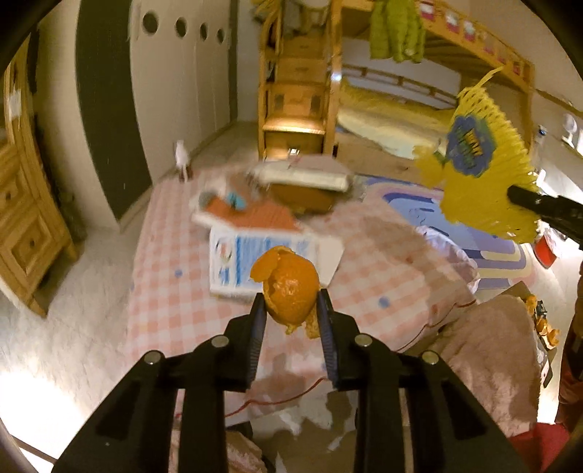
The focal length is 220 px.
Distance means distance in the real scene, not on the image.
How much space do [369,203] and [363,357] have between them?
36.3 cm

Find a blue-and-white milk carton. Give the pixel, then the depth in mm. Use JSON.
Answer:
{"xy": [237, 258], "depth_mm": 213}

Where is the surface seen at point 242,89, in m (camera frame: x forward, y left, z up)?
(2.184, 0.586, 1.891)

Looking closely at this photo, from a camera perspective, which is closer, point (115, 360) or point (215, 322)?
point (215, 322)

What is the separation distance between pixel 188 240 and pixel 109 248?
0.926 metres

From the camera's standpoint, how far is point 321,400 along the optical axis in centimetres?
49.4

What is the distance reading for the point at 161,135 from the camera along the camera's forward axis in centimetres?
112.5

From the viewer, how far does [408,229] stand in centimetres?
34.2

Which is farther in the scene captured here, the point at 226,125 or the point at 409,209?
the point at 226,125

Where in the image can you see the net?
(481, 175)

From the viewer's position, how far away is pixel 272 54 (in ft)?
3.810

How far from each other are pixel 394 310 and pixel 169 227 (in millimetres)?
343

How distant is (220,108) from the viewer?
1.880 meters

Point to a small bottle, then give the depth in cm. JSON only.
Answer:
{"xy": [181, 160], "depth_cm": 39.9}

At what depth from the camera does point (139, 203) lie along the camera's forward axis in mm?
1054

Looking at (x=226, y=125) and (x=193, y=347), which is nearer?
(x=193, y=347)

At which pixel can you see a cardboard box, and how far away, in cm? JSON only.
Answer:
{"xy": [302, 186], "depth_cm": 34.5}

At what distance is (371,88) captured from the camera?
80.53 inches

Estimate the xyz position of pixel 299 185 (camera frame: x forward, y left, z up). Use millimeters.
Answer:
(345, -14, 96)

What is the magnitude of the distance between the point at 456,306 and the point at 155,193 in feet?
1.971

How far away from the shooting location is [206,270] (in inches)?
10.39

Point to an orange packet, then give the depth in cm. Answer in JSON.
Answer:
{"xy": [251, 213], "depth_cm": 27.9}

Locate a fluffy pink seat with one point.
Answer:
(484, 356)
